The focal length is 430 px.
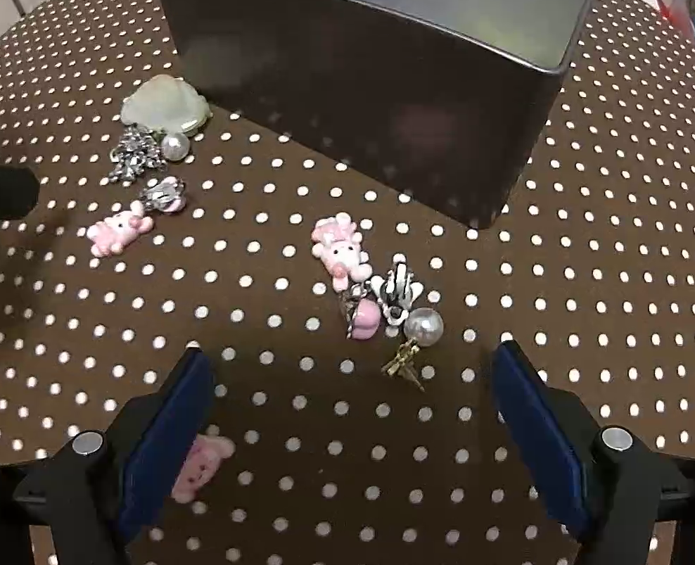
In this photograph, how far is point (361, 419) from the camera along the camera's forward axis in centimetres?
12.0

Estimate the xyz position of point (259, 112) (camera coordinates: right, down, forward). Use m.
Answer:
(-0.034, -0.065, 0.157)

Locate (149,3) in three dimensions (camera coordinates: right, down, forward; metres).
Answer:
(-0.126, -0.172, 0.211)

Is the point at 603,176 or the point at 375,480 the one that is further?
the point at 603,176

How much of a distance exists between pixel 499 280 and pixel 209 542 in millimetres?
120

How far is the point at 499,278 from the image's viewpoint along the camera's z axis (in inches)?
5.36

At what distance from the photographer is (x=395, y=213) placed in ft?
0.480

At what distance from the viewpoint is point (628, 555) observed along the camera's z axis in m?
0.045

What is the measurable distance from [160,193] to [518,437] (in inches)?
5.28

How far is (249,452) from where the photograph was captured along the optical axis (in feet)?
0.379

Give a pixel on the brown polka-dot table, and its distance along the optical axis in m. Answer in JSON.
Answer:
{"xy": [636, 339], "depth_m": 0.126}

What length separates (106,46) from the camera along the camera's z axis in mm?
194

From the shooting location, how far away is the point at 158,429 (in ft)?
0.264

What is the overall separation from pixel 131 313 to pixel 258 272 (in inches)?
1.80

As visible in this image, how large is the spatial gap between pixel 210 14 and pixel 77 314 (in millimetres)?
113

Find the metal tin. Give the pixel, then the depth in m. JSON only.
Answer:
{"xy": [370, 86], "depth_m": 0.114}

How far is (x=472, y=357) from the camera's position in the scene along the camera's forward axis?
0.414 ft

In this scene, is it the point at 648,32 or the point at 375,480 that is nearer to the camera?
the point at 375,480

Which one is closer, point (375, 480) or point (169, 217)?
point (375, 480)
